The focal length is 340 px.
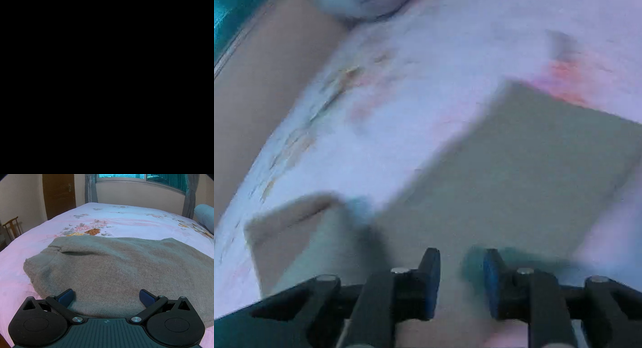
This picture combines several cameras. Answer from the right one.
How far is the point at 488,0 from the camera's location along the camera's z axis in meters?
0.422

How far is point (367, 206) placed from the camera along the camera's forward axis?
31.8 cm

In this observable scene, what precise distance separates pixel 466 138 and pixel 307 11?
1691mm

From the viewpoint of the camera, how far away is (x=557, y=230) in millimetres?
158

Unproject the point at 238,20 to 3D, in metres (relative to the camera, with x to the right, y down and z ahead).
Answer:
(-1.070, -0.836, 1.516)

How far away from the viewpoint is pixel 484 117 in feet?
0.840

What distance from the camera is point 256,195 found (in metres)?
0.789

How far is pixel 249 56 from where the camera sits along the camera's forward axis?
4.980 ft

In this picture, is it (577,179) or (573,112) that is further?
(573,112)

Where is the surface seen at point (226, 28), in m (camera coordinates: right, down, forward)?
(-1.138, -0.799, 1.504)

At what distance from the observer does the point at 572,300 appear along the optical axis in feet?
0.266

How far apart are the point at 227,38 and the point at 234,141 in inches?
22.91

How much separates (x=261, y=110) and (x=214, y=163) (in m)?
0.396

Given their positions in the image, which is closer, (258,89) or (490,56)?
(490,56)

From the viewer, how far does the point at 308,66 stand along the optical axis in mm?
1649

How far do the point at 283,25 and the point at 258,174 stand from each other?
3.270 ft

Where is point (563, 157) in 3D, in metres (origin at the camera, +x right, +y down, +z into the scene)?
(0.076, -0.010, 0.180)

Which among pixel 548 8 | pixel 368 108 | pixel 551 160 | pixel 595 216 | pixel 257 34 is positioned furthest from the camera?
pixel 257 34

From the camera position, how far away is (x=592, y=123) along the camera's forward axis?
0.178 metres

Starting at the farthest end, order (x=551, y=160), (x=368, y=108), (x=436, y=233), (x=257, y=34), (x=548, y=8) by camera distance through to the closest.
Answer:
(x=257, y=34), (x=368, y=108), (x=548, y=8), (x=436, y=233), (x=551, y=160)

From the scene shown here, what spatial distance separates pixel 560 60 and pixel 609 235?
0.157 metres

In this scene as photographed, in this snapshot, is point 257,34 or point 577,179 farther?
point 257,34

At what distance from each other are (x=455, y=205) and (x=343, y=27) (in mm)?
1720
